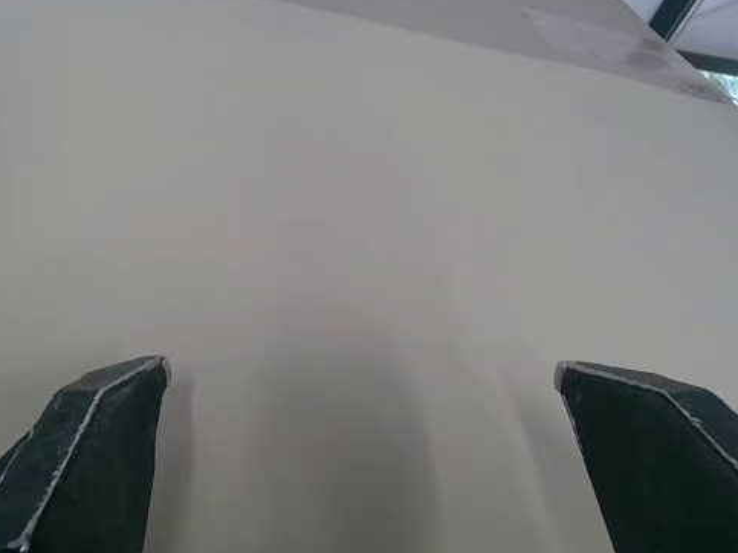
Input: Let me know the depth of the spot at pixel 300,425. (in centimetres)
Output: ~11.7 cm
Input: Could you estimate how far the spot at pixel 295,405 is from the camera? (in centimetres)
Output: ~11.9 cm
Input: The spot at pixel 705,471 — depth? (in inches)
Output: ~2.7 in
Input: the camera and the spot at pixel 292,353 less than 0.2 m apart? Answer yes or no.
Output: Yes
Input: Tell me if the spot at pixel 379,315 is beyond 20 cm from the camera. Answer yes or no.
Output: No
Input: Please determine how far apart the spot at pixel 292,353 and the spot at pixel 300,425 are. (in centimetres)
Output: ~1.8 cm
